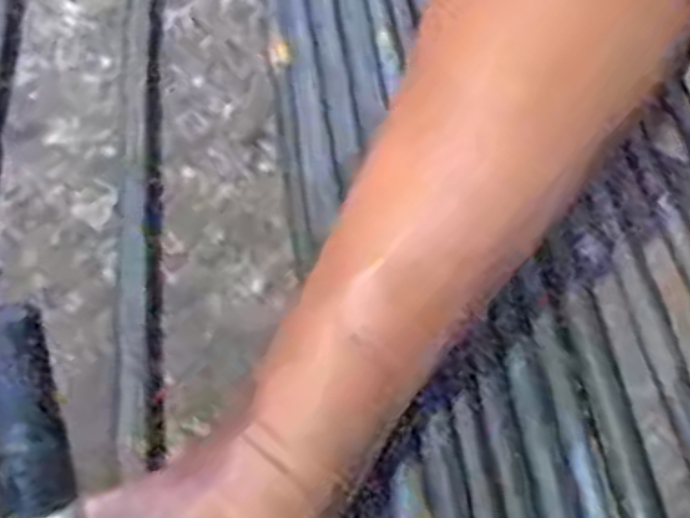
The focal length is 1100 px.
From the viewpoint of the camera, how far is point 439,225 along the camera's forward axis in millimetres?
324

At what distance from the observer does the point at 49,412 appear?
0.835 ft

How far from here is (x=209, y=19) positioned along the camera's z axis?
0.491m

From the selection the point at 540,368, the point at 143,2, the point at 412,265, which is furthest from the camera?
the point at 143,2

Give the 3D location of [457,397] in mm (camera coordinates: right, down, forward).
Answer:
(37, 45, 359)

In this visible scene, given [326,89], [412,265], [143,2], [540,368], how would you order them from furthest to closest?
[143,2] → [326,89] → [540,368] → [412,265]

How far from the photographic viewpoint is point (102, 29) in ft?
1.627

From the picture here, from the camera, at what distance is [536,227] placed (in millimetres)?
337

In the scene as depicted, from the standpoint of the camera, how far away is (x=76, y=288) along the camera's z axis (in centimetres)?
42.4

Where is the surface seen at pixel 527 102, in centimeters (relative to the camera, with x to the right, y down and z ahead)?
(5.5, -4.7, 32.8)

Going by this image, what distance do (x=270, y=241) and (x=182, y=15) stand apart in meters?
0.129

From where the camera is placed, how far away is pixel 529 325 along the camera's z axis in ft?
1.231

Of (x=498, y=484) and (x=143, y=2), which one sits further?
(x=143, y=2)

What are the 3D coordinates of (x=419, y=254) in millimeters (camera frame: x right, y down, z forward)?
(22, -1, 322)

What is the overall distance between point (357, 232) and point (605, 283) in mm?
112

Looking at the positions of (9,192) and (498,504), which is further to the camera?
(9,192)

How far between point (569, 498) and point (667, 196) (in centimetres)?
12.2

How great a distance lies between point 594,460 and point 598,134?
105mm

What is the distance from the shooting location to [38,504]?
25.1cm

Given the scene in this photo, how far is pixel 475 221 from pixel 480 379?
0.065m

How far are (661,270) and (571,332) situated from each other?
0.063m

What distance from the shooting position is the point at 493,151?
32.7cm
